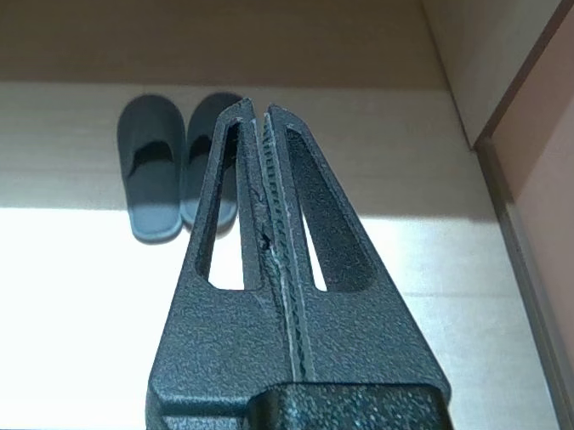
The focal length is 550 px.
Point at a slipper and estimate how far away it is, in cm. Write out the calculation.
Location: (149, 124)
Edge pixels: (122, 168), (179, 168)
Span in the image = 179 - 122 = 57 px
True span ~ 9.1 cm
Depth = focal length * true span / span in the image = 550 * 9.1 / 57 = 87.8 cm
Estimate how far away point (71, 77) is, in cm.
100.2
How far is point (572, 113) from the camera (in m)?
0.672
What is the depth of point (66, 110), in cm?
95.4
